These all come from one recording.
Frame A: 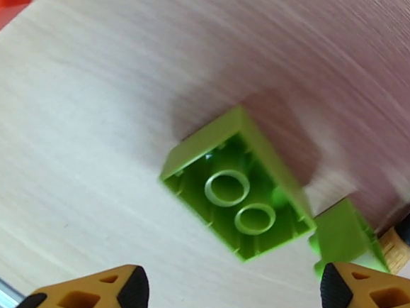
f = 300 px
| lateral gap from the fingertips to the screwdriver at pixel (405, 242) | right 8cm |
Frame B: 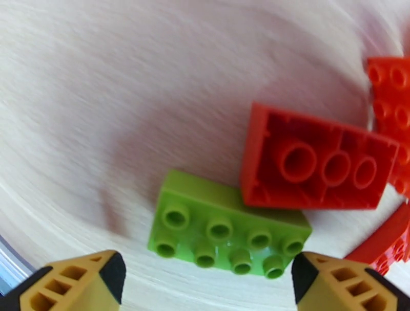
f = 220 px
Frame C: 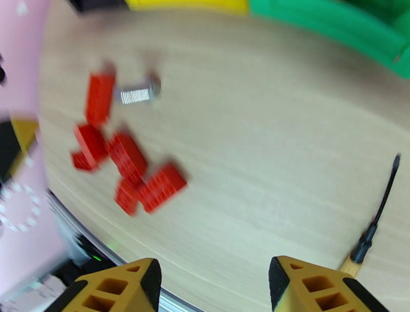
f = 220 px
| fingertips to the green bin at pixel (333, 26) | right 7cm; up 12cm; forward 6cm |
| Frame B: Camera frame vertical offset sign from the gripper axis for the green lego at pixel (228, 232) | up |
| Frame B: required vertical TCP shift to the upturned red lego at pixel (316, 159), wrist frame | up 5cm |
